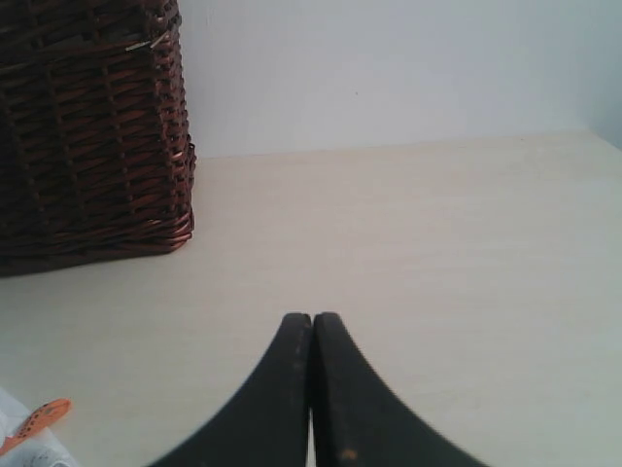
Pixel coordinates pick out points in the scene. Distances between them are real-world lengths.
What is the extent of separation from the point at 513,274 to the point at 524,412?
0.468 feet

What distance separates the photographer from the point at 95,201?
1.464ft

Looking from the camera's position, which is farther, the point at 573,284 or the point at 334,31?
the point at 334,31

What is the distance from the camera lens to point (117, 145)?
0.424 metres

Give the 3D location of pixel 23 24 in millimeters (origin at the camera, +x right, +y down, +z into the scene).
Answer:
(-211, -140, 357)

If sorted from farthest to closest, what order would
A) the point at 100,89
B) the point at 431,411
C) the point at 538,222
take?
the point at 538,222, the point at 100,89, the point at 431,411

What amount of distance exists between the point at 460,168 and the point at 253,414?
574mm

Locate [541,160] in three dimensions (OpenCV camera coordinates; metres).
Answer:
(0.295, -0.069, 0.613)

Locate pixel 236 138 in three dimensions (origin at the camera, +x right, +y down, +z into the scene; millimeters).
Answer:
(-101, -105, 665)

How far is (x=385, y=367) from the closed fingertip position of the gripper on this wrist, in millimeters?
244

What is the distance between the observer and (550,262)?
1.436 ft

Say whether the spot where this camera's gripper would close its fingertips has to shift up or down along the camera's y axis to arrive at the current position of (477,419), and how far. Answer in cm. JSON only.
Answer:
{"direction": "down", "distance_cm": 9.8}

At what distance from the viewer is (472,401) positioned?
318mm

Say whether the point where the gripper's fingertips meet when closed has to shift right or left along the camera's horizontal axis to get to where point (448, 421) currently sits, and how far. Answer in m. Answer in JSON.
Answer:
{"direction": "right", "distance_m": 0.089}

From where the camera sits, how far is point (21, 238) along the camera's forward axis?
1.470 ft

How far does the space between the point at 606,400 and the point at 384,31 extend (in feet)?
1.498

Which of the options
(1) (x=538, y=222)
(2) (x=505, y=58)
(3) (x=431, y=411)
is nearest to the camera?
(3) (x=431, y=411)

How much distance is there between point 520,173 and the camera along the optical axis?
584 mm

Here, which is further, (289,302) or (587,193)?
(587,193)

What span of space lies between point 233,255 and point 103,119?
0.555ft

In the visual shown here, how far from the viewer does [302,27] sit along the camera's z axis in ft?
1.925

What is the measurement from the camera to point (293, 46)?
1.962ft

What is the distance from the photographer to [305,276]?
43.7 centimetres

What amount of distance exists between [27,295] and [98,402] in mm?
160

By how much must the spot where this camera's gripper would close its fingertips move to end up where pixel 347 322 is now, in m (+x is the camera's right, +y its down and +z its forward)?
(0.031, 0.055, 0.265)

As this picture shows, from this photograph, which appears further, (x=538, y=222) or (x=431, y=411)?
(x=538, y=222)

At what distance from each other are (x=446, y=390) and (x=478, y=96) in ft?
1.457
